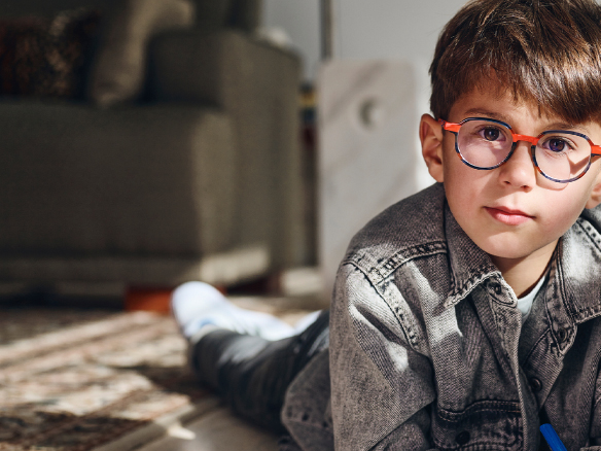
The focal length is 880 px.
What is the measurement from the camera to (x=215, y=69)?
2.04 meters

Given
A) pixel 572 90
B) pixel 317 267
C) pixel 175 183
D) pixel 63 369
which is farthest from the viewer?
pixel 317 267

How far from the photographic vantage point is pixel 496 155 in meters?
0.68

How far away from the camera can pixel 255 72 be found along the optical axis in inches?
86.4

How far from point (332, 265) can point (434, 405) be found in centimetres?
136

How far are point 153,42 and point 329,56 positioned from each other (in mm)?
474

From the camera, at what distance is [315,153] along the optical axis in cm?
310

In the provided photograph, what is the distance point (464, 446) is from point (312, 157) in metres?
2.41

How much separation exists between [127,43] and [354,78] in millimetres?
535

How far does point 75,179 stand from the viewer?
2003mm

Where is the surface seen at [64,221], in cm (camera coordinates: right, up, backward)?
(-53, 1, -202)

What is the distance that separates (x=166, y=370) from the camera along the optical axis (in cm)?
139

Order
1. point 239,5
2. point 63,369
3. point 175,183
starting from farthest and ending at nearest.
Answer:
point 239,5, point 175,183, point 63,369

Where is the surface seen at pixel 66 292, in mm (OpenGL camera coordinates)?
(-645, -187, -2460)

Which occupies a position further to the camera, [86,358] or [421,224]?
[86,358]

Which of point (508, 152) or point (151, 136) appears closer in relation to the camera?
point (508, 152)

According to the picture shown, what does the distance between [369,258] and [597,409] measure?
230mm

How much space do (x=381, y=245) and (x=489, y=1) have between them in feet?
0.72

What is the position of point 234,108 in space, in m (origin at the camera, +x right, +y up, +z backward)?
(-0.16, 0.28, -2.10)

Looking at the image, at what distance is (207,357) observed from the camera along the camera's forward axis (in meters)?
1.20

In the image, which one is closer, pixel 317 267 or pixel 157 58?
pixel 157 58

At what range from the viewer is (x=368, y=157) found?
6.86 ft

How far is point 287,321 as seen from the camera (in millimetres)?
1811
